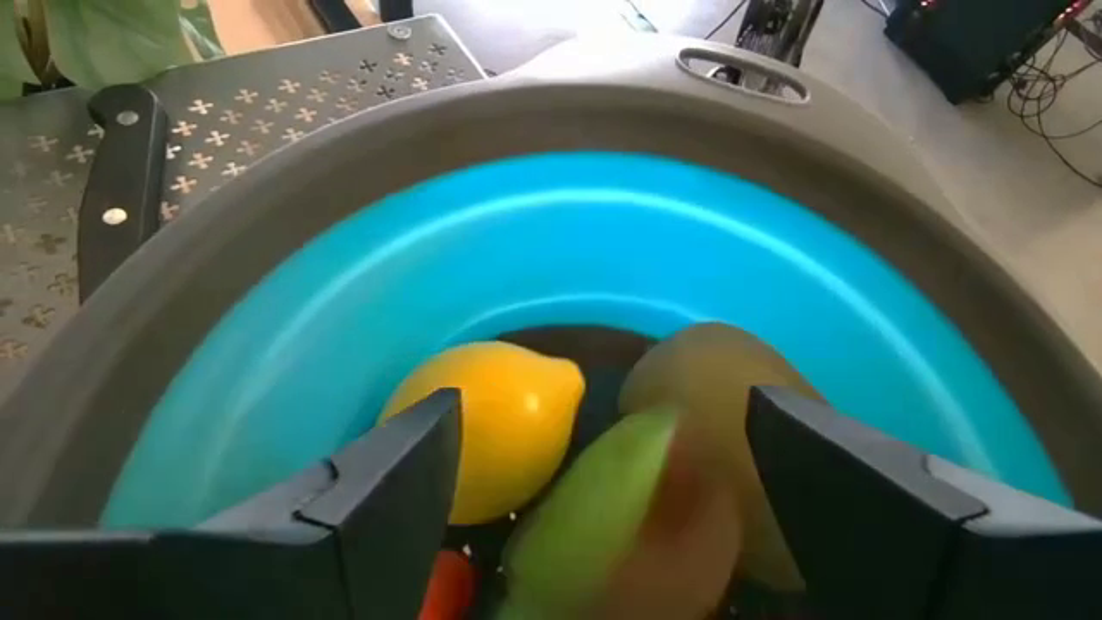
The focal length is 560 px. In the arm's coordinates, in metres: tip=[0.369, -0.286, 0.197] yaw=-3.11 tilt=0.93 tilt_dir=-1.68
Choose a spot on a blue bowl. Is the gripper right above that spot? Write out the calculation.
Blue bowl: pixel (310, 336)
Spot straight below the gripper: (587, 448)
Offset right in the image ≈ -0.063 m
Offset up in the image ≈ 0.015 m
Image right, in the arm's axes = (cos(yaw), sin(yaw)) = (cos(-3.11), sin(-3.11)) = (-1.000, -0.032)
Image up, in the arm's axes = (-sin(yaw), cos(yaw)) = (0.032, -1.000)
Move = offset right * image right + offset up * image up = -0.063 * (-1.000, -0.032) + 0.015 * (0.032, -1.000) = (0.063, -0.013) m
Goal = tip + move = (0.369, -0.286) + (0.063, -0.013) = (0.432, -0.299) m
Length of the move = sqrt(0.063^2 + (-0.013)^2) = 0.064 m
Lined up (within 0.02 m)? 0.064 >= 0.02, so no
